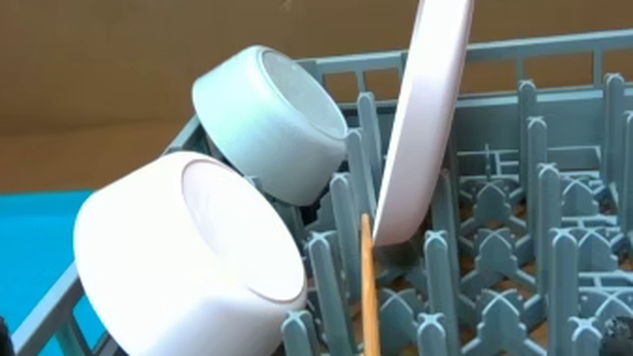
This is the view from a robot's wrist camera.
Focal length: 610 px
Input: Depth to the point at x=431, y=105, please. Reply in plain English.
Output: The point at x=431, y=105 has a depth from the camera of 27.3 centimeters.
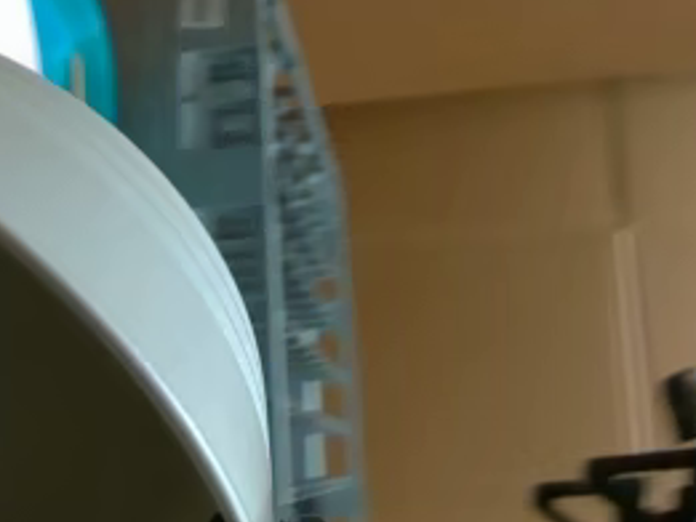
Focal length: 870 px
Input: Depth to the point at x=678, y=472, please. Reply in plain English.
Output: The point at x=678, y=472 has a depth from the camera of 49.6 centimeters.
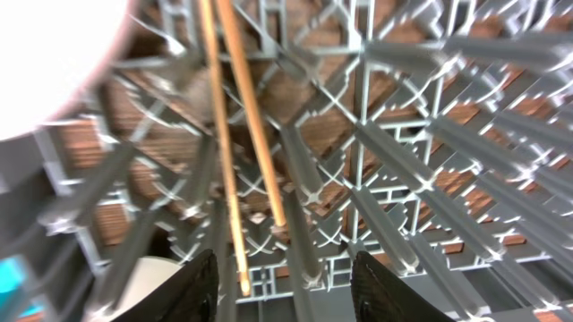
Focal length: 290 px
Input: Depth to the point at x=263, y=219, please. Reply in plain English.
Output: The point at x=263, y=219 has a depth from the camera of 22.9 centimeters.
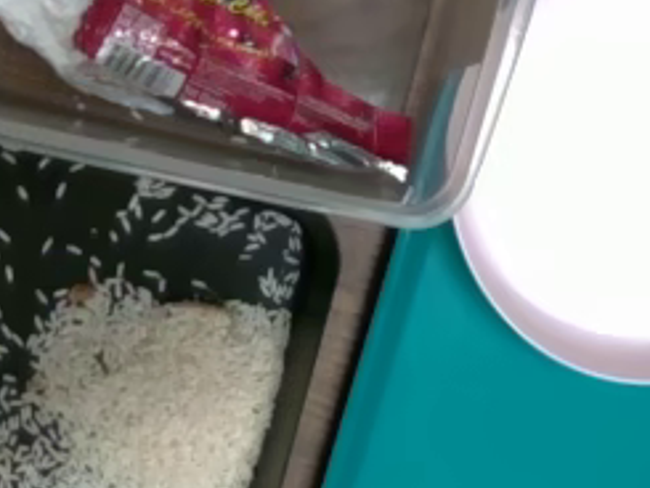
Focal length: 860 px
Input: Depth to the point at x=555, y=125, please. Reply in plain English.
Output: The point at x=555, y=125 has a depth from the camera of 36.5 centimeters.
